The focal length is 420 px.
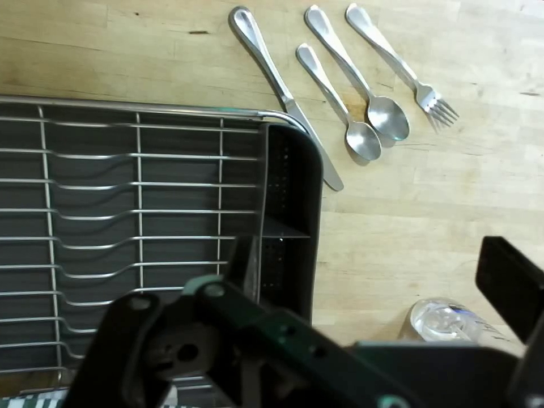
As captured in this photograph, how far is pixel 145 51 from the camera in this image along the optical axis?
1.530ft

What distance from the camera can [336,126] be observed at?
20.55 inches

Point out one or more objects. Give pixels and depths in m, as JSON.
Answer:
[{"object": "large spoon", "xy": [357, 74], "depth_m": 0.505}, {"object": "small spoon", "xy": [338, 102], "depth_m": 0.509}, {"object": "knife", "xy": [287, 98], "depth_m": 0.498}, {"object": "fork", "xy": [403, 66], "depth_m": 0.516}]

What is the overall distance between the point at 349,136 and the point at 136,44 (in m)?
0.27

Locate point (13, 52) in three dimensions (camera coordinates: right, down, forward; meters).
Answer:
(-0.270, -0.158, 0.446)

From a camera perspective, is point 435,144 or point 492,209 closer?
point 435,144

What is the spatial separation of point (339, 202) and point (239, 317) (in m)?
0.46

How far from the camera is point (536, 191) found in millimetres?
593

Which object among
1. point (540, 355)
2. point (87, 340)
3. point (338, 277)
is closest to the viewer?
point (540, 355)

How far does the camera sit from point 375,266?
1.889ft

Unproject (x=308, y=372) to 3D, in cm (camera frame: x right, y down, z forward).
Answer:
(0.7, 3.2, 7.9)

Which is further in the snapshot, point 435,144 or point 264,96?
point 435,144

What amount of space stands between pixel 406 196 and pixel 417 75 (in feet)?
0.52

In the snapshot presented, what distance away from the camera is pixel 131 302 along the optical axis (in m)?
0.11

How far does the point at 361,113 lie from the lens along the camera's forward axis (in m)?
0.52

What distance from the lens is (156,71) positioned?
473 mm

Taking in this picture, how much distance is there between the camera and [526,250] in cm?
61.3

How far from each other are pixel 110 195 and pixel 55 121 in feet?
0.29
